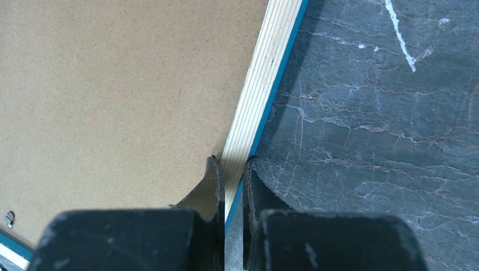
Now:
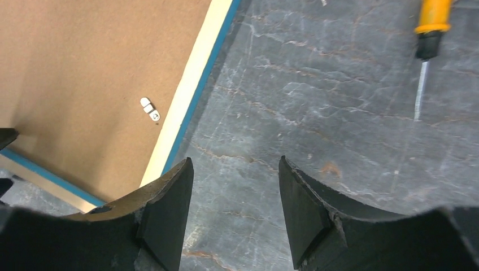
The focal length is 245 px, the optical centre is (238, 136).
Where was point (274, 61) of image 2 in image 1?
[339, 153]
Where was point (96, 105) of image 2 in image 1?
hidden
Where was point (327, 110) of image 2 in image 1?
[431, 220]
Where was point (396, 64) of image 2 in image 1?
out of view
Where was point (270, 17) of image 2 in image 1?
[327, 95]
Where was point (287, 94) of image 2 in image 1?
[362, 196]
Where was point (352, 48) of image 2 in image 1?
[469, 131]
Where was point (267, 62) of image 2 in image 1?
[328, 156]
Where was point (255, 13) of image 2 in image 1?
[303, 92]
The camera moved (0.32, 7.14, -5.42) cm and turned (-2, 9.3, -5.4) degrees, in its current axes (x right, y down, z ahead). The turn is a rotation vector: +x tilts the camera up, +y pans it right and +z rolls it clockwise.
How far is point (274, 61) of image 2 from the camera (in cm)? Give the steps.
In image 1: (339, 153)
Lens distortion: small
With the camera's turn undone = (339, 153) rotated by (2, -9.3, 5.4) degrees = (293, 151)
Shift in y = 151 − 61 = 90 px
Pixels from centre = 151 − 136 = 15 px
Depth = (focal length × move down − pixels from centre × move ahead) / shift = (245 × 7.14 − 15 × (-5.42)) / 90 = (1749.3 − (-81.3)) / 90 = 1830.6 / 90 = 20.3 cm
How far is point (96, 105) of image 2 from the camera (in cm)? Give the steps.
In image 1: hidden, so can't triangulate
Depth by eye ≈ 22.9 cm
